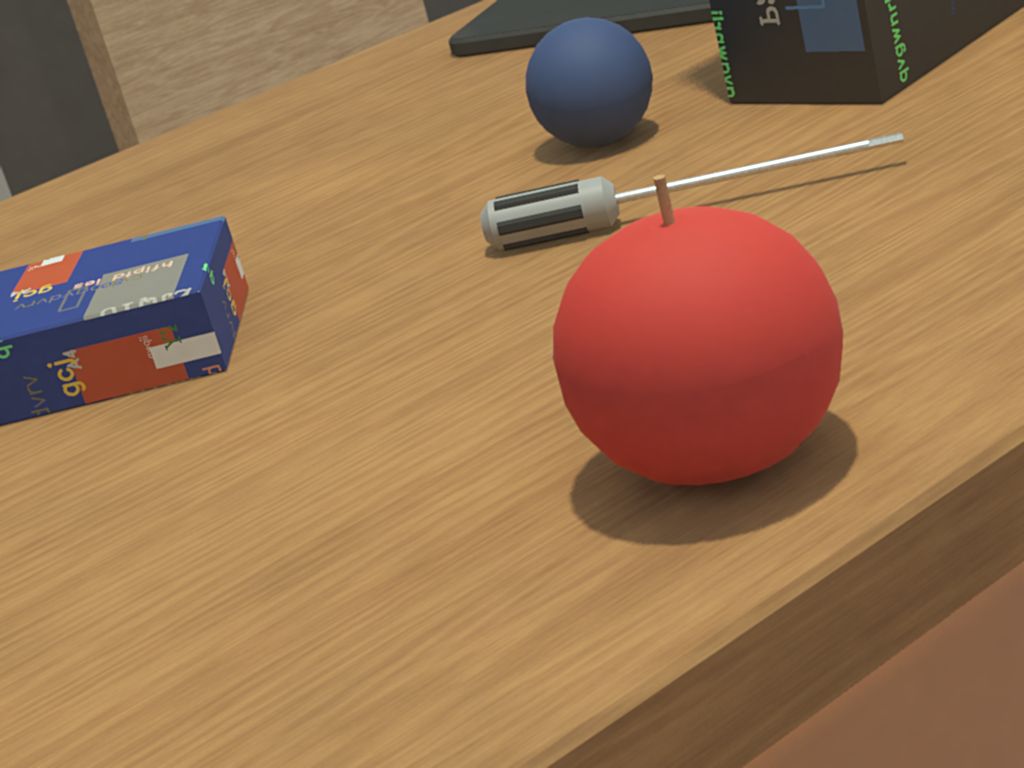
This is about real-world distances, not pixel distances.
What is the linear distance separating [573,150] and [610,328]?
27.2cm

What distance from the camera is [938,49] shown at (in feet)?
2.018

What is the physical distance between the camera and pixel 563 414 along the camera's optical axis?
0.443 m

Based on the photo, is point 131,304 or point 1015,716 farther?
point 1015,716

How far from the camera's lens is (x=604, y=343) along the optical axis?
0.369 m

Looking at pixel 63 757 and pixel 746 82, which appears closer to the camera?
pixel 63 757

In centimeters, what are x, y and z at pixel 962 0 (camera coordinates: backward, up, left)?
(-62.3, 12.9, -15.1)

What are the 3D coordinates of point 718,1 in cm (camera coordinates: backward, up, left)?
(-61.8, 12.7, -6.9)

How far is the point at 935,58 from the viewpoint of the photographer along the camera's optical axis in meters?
0.614

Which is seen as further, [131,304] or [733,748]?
[131,304]

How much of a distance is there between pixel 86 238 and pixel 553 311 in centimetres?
24.5

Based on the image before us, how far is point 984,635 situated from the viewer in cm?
178.8

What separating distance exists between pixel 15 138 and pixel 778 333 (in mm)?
3924

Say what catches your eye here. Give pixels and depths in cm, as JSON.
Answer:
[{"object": "screwdriver", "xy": [602, 203], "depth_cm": 54.3}]

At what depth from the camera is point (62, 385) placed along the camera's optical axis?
1.716ft

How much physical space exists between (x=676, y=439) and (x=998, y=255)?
13.9 centimetres

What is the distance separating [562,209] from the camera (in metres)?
0.545

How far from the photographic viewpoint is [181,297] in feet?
1.685
